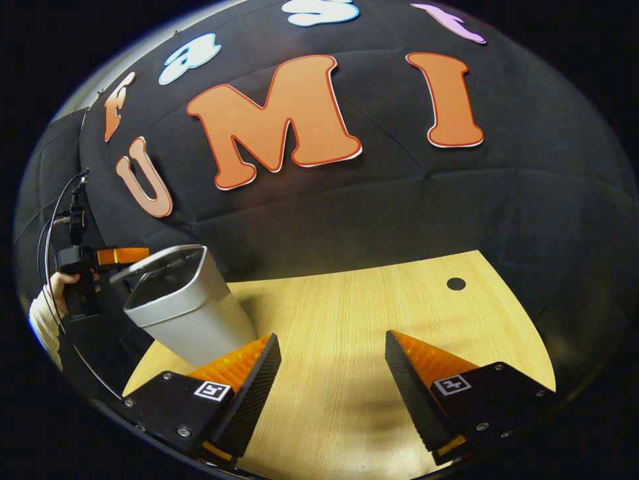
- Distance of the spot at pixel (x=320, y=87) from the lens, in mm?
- 323 millimeters.
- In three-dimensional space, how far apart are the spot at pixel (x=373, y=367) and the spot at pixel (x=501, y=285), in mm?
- 411 millimeters.
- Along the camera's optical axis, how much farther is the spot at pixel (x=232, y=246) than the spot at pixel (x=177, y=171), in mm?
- 141 millimeters.
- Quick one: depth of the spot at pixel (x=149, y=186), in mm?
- 482 millimeters.
